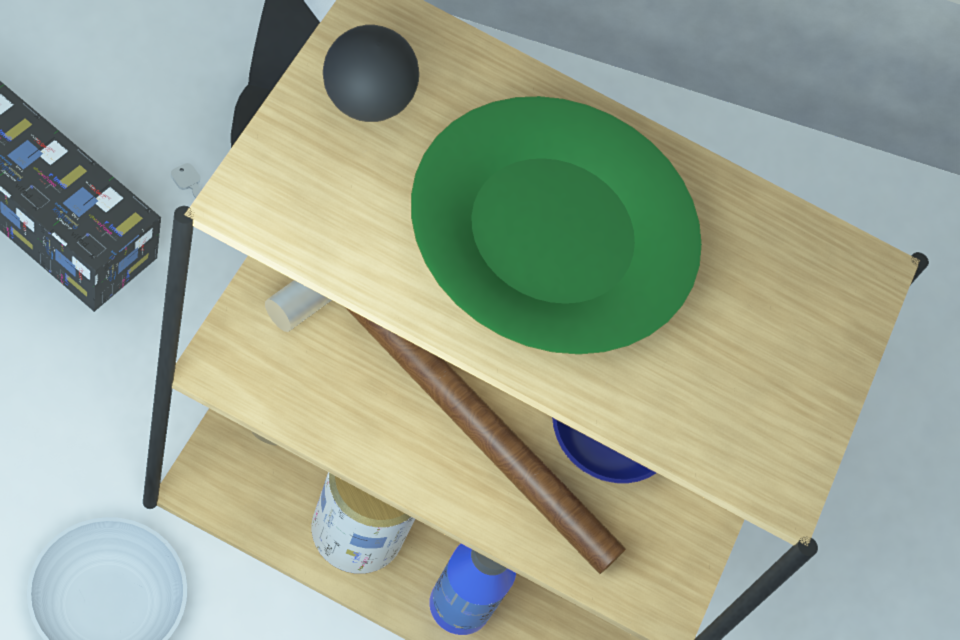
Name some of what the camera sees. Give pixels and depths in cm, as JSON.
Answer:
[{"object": "plate", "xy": [556, 225], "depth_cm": 100.3}, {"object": "hammer", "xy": [474, 426], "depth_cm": 115.1}]

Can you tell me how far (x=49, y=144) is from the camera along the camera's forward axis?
4.541 ft

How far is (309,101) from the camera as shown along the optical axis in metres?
1.012

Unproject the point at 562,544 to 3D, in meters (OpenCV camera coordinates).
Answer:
(0.056, 0.152, 1.147)

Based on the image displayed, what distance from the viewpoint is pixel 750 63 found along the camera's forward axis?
1.770 metres

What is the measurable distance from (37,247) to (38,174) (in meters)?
0.061

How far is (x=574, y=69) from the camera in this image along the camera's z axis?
162.6cm

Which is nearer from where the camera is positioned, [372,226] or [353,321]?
[372,226]

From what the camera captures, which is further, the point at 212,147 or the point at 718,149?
the point at 718,149

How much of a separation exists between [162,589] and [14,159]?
370 millimetres

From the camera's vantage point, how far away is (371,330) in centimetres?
117.5

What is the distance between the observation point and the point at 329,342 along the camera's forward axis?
3.876ft

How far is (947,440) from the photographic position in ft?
4.981

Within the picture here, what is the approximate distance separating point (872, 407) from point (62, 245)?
0.717m

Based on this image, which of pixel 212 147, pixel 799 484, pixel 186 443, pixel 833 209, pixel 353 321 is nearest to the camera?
pixel 799 484

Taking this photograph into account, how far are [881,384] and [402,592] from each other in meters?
0.493

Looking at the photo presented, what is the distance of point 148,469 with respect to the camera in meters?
1.264

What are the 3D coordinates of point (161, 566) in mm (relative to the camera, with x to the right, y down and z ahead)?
(-243, 188, 1292)
